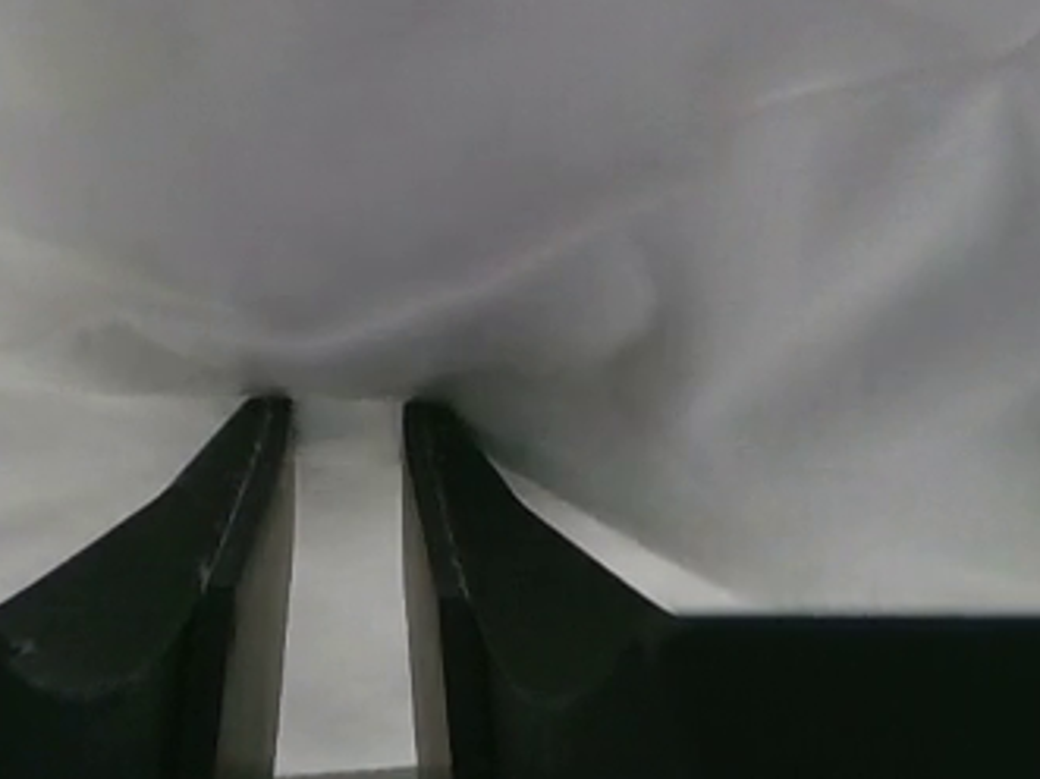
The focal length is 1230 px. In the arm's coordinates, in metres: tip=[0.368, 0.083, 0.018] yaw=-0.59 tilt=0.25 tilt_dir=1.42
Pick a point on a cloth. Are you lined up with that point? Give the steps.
Cloth: at (727, 10)
Going straight down, the gripper lands at: (343, 432)
Offset right in the image ≈ 0.035 m
Offset up in the image ≈ 0.057 m
Image right, in the arm's axes = (cos(yaw), sin(yaw)) = (cos(-0.59), sin(-0.59)) = (0.831, -0.556)
Image up, in the arm's axes = (-sin(yaw), cos(yaw)) = (0.556, 0.831)
Move = offset right * image right + offset up * image up = 0.035 * (0.831, -0.556) + 0.057 * (0.556, 0.831) = (0.061, 0.028) m
Target = tip + move = (0.368, 0.083) + (0.061, 0.028) = (0.429, 0.111) m
Length of the move = sqrt(0.061^2 + 0.028^2) = 0.067 m
Lined up (within 0.02 m)? 0.067 >= 0.02, so no
